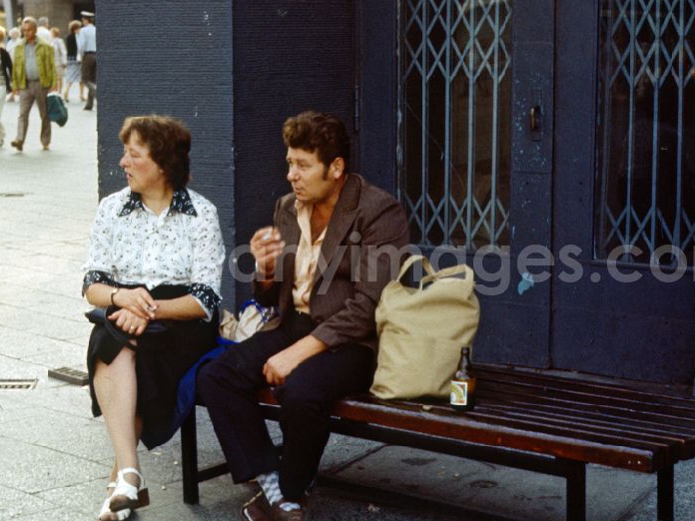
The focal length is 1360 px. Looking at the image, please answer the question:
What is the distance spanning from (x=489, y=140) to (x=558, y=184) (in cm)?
50

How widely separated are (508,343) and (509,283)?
1.04ft

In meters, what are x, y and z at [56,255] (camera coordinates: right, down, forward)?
(-2.41, -0.05, 11.17)

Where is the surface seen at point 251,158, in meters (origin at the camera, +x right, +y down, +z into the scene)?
(-0.51, -0.54, 7.14)

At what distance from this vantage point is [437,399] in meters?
4.84

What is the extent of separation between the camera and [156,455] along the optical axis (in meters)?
6.11

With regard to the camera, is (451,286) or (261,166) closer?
(451,286)

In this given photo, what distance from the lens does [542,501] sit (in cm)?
546

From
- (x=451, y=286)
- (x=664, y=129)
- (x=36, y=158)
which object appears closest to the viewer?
(x=451, y=286)

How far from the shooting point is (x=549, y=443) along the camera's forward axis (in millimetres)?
4362

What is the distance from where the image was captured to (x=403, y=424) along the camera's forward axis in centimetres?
471

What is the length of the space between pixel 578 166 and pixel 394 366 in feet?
7.90

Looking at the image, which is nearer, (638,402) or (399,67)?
(638,402)

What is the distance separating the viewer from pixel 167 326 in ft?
17.6

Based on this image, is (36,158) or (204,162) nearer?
(204,162)

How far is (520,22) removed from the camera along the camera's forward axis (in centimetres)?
693

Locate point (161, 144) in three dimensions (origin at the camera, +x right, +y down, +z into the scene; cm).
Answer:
(-75, -47, 542)

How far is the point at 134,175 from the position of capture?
543 cm

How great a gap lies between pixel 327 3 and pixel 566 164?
62.4 inches

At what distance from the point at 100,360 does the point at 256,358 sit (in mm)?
655

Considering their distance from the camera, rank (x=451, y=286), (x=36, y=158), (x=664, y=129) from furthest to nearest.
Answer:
1. (x=36, y=158)
2. (x=664, y=129)
3. (x=451, y=286)

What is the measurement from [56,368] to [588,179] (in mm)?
3087

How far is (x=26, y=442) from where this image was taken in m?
6.23
